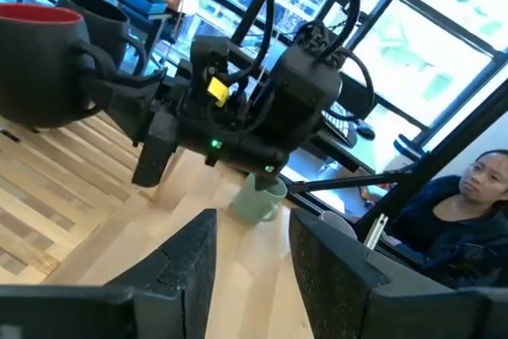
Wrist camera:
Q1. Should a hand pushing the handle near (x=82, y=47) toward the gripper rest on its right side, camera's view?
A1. no

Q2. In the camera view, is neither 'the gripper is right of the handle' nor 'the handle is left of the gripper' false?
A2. yes

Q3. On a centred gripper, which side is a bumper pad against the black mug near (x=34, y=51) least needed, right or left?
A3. right

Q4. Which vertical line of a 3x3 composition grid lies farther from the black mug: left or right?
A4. right

